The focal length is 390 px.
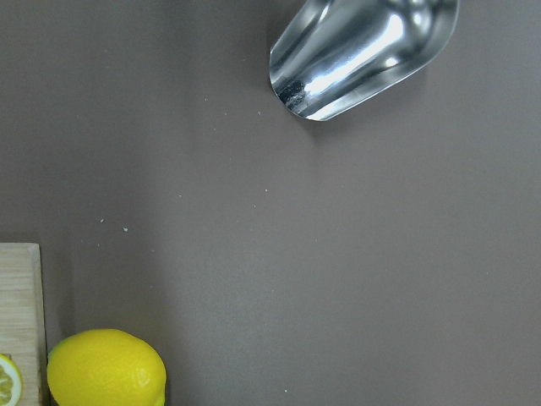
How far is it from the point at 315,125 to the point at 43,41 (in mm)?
221

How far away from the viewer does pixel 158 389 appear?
29.4cm

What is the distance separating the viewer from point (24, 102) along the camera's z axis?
30.1 cm

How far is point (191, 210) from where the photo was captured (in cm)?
32.4

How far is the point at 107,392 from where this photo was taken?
272mm

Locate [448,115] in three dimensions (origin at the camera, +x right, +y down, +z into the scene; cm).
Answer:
(15.4, -7.5, 34.0)

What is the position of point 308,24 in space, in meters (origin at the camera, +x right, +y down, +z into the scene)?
(0.028, -0.133, 0.293)

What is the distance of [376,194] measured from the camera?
341 millimetres

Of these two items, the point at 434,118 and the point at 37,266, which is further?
the point at 434,118

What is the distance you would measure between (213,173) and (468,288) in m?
0.256

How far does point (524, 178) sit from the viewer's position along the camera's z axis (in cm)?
35.5

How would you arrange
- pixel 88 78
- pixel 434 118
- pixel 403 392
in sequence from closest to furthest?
pixel 88 78 → pixel 434 118 → pixel 403 392

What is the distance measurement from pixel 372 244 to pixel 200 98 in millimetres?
192

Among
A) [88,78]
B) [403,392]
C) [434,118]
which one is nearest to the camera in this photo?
[88,78]

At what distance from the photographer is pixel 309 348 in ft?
1.153

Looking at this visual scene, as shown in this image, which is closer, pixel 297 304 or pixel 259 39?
pixel 259 39

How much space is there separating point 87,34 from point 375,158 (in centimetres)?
25.2

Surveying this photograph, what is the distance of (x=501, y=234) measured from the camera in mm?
359

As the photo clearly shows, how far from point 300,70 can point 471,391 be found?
0.339 metres

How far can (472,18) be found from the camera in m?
0.332

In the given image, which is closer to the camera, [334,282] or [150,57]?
[150,57]

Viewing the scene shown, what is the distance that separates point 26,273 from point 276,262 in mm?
197

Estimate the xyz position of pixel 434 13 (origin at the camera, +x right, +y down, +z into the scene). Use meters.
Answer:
(0.123, -0.142, 0.293)
